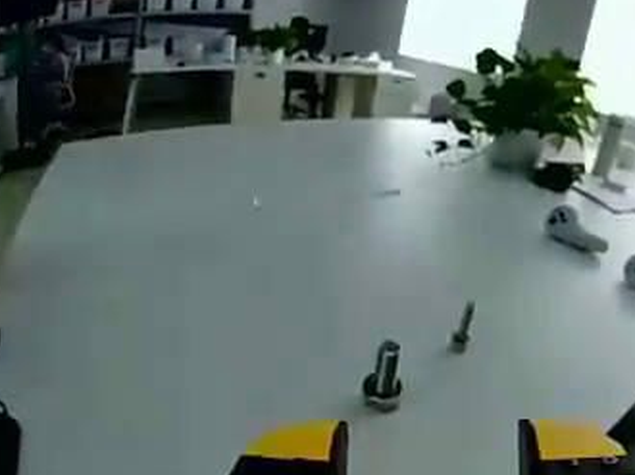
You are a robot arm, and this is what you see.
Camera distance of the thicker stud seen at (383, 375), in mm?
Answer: about 326 mm
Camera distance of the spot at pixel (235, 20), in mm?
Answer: about 4942 mm
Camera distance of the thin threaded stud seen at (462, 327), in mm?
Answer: about 395 mm
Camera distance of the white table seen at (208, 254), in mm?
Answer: about 556 mm
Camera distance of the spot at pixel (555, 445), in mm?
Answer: about 73 mm
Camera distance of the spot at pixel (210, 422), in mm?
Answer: about 321 mm
